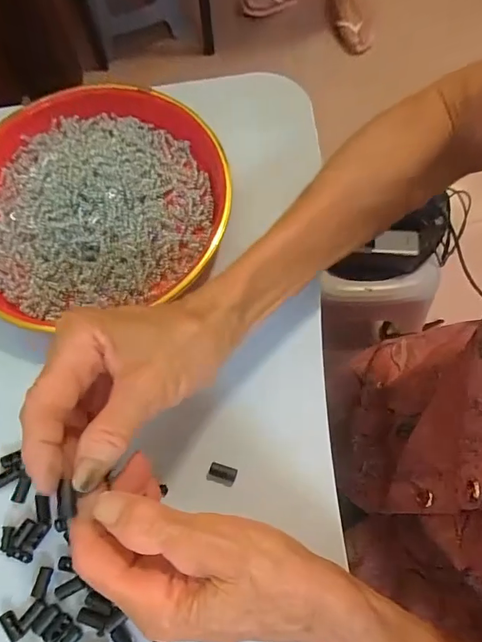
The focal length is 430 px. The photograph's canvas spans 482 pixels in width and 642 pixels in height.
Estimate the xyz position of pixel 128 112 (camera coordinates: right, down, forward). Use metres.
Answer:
(-0.099, -0.173, 0.408)

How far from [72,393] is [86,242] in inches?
6.64

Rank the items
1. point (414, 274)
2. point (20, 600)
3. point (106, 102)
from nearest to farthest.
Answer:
point (20, 600)
point (106, 102)
point (414, 274)

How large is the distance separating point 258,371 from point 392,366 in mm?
210

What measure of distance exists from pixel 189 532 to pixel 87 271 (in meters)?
0.230

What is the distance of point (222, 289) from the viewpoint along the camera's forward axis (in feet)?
0.792

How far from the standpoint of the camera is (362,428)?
0.434 m

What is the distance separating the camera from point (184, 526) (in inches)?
6.67

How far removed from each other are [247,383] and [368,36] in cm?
168.3

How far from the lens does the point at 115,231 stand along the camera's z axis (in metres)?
0.340

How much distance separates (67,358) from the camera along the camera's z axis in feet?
0.672

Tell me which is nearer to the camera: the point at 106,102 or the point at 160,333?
the point at 160,333

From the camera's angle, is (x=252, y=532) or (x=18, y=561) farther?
(x=18, y=561)

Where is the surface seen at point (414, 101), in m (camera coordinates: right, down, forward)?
(0.110, -0.135, 0.313)

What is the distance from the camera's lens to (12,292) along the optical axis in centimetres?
34.4

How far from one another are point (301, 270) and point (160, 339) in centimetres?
10.9

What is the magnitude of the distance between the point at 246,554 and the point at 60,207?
28.7 centimetres

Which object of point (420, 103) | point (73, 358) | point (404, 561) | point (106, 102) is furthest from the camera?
point (106, 102)

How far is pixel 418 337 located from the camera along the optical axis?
47.5cm

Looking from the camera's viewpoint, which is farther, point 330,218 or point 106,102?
point 106,102

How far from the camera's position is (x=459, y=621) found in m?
0.301

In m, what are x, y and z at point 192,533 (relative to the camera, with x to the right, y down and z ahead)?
(-0.020, 0.089, 0.168)

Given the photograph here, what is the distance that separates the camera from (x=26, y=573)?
0.251 meters
